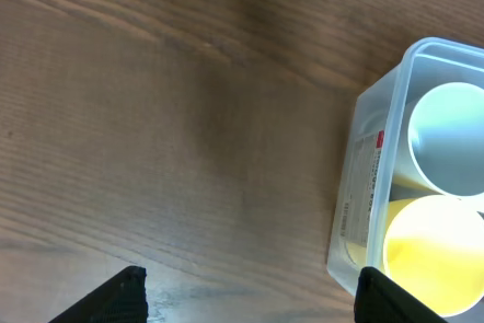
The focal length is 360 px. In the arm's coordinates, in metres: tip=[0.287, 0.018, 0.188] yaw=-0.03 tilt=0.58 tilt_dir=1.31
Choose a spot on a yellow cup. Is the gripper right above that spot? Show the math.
Yellow cup: pixel (438, 252)
Spot straight below the gripper: (206, 227)
Gap right in the image ~ 0.159 m
Gap up in the image ~ -0.012 m
Image right, in the arm's axes = (cos(yaw), sin(yaw)) = (cos(-0.03), sin(-0.03)) = (1.000, -0.030)
Image up, in the arm's axes = (-sin(yaw), cos(yaw)) = (0.030, 1.000)
Move = gap right * image right + gap up * image up = 0.159 * (1.000, -0.030) + (-0.012) * (0.030, 1.000) = (0.159, -0.017) m
Goal = tip + move = (0.287, 0.018) + (0.159, -0.017) = (0.446, 0.001) m
Length of the move = sqrt(0.159**2 + (-0.017)**2) = 0.160 m
Lined up (within 0.02 m)? 0.160 >= 0.02, so no
